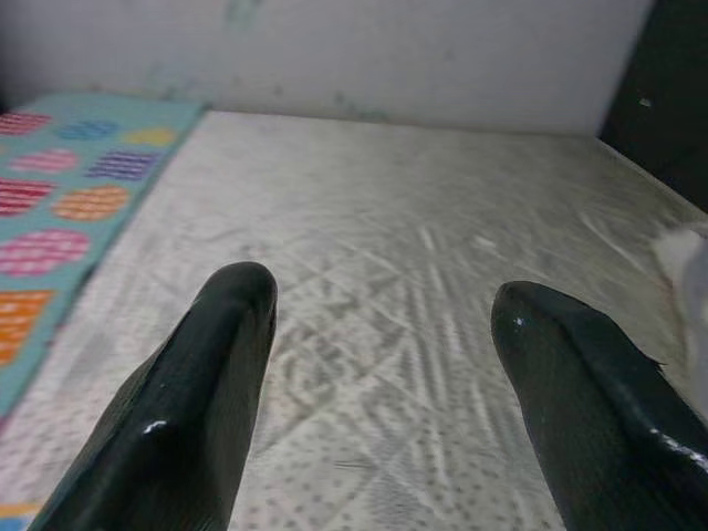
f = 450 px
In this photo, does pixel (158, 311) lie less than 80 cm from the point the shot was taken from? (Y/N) Y
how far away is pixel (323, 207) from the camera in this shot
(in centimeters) Estimated at 91.0 cm.
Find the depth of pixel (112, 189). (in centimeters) I'd estimate 88.6 cm.
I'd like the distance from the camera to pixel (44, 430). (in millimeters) I'd say 478 mm.
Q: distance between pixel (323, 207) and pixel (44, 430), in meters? About 0.586 m, straight-line.
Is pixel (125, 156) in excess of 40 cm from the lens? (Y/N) Y
